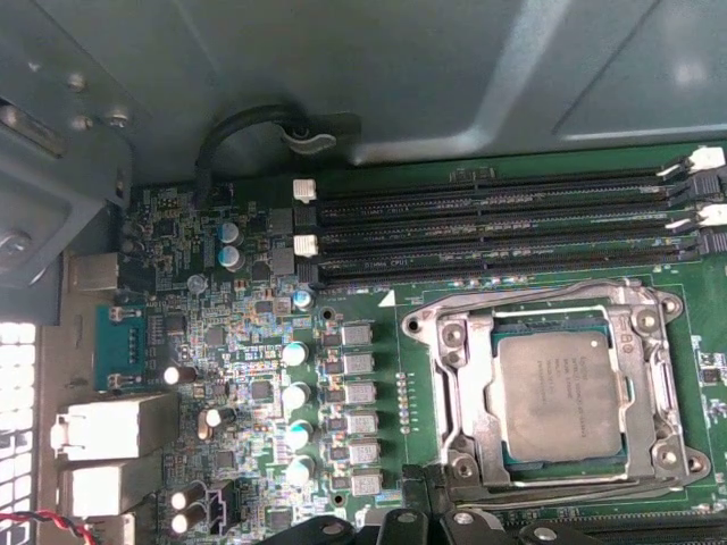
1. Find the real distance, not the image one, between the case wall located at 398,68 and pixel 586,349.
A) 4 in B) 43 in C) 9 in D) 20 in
A) 4 in
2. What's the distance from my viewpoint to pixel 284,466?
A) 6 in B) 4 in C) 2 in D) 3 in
A) 6 in
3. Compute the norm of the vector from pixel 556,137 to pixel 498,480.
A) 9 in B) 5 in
B) 5 in
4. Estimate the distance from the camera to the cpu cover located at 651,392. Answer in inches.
6 in.
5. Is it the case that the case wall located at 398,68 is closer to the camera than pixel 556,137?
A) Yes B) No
A) Yes
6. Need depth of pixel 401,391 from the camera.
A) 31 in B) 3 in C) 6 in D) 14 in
C) 6 in
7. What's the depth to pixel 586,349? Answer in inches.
6 in.
